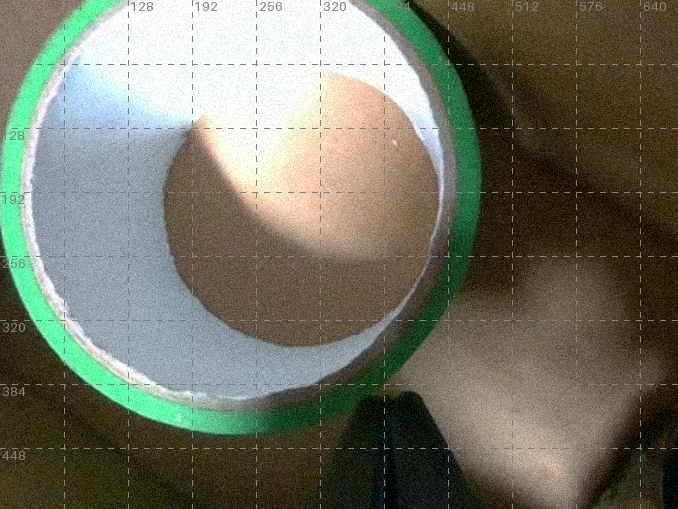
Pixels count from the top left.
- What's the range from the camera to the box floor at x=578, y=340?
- Close to 13.1 centimeters.
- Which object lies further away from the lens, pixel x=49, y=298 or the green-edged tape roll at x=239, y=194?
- The green-edged tape roll at x=239, y=194 sits farther back.
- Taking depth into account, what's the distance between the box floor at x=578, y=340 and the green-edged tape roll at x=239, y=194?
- 9.6 centimeters or so.
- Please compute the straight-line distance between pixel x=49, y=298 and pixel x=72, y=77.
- Around 4.2 centimeters.
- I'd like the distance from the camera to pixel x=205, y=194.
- It's about 14.3 centimeters away.
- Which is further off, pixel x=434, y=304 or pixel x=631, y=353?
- That's pixel x=631, y=353.
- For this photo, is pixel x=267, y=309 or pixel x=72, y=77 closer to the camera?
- Pixel x=72, y=77 is closer.
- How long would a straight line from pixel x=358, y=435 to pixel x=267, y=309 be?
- Estimated: 6.8 centimeters.
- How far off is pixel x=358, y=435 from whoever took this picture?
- That's 7.8 centimeters.
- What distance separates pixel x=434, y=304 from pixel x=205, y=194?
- That's roughly 7.7 centimeters.
